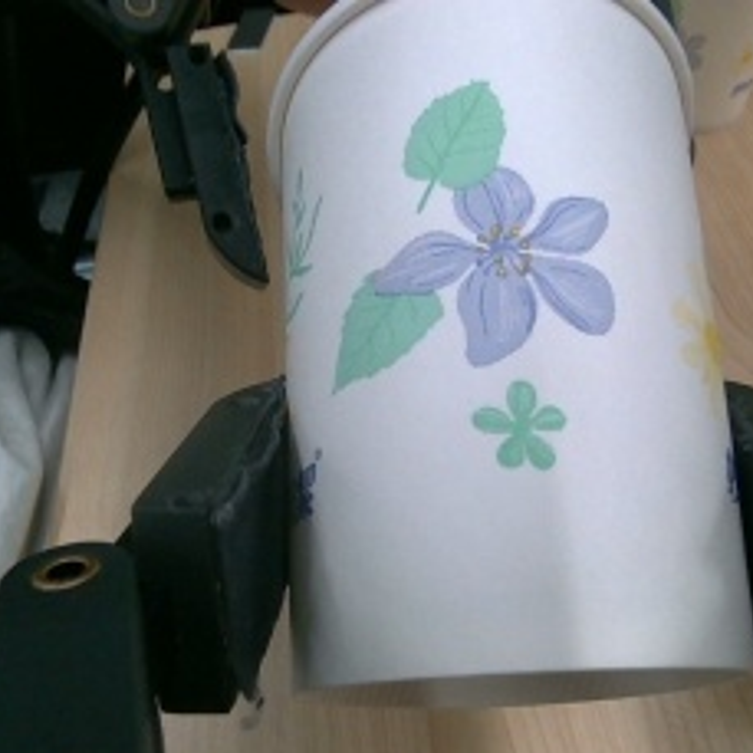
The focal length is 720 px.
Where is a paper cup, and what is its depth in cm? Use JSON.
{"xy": [521, 567], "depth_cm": 7.0}
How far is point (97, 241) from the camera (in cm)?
34.9
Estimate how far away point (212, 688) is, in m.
0.070
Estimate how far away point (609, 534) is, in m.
0.071
